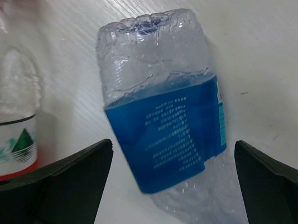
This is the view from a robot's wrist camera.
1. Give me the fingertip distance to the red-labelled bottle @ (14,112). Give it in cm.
roughly 15.1 cm
